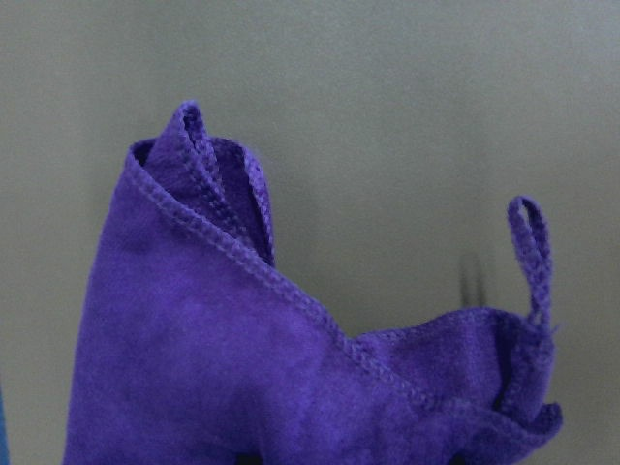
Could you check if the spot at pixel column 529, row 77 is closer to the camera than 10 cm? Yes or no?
No.
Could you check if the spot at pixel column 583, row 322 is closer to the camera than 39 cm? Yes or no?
Yes.
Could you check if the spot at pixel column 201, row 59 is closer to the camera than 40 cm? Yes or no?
Yes.
